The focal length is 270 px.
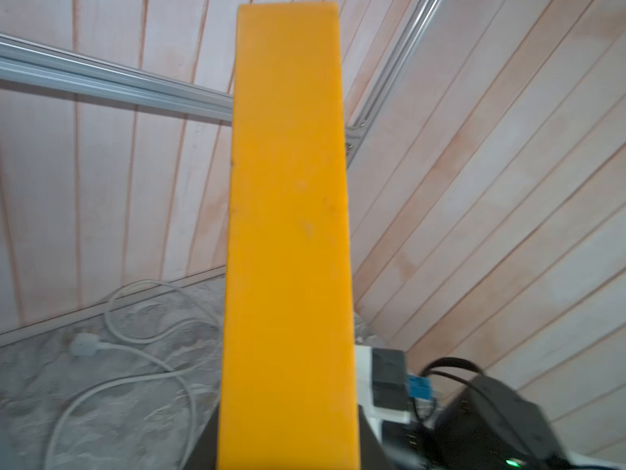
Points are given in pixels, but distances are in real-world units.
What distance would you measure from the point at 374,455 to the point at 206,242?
58.9 centimetres

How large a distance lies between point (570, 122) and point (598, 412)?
53.6 cm

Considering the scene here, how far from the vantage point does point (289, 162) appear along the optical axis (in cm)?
6.6

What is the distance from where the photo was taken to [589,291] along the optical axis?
1.916 ft

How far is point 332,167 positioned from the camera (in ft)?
0.22

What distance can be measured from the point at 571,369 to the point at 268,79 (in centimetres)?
82.1

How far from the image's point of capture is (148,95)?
302 millimetres

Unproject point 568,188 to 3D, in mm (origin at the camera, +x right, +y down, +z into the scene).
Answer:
(485, -83, 577)

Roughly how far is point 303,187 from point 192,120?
0.42 m

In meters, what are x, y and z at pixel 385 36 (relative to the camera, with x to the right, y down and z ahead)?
(0.158, -0.413, 0.630)

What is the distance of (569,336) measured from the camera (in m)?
0.61

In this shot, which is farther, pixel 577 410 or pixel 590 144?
pixel 577 410

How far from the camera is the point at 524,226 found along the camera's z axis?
0.62 m

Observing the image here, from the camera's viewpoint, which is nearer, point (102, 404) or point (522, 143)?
point (102, 404)

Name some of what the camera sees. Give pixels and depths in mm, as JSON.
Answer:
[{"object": "white plug", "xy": [83, 344], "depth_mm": 384}]

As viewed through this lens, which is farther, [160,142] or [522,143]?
[522,143]

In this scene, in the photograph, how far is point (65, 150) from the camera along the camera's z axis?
0.30 m

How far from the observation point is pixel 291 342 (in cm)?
5.9
